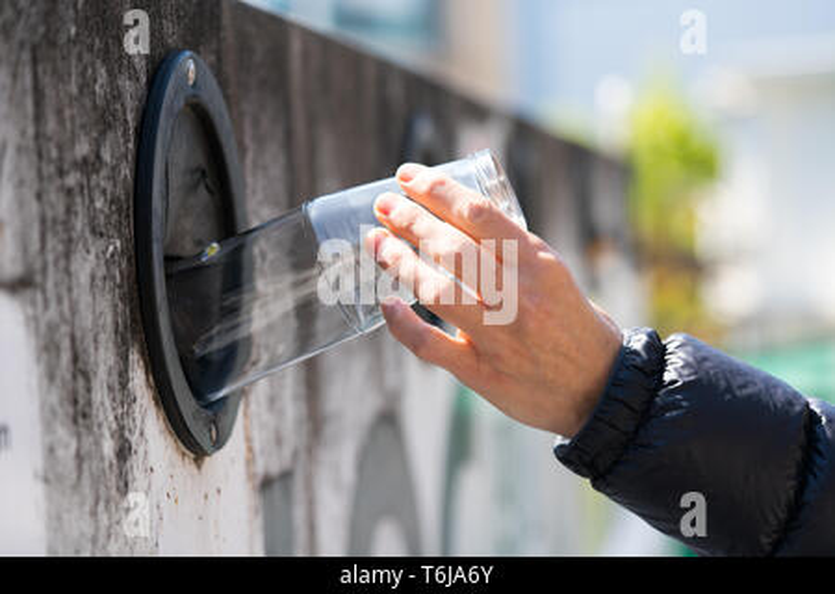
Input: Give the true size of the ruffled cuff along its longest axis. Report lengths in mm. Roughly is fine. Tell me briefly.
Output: Probably 94 mm.
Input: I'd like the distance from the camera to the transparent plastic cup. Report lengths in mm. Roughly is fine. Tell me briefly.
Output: Estimated at 1061 mm.
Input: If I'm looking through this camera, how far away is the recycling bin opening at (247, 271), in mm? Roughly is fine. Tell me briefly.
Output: Approximately 1071 mm.
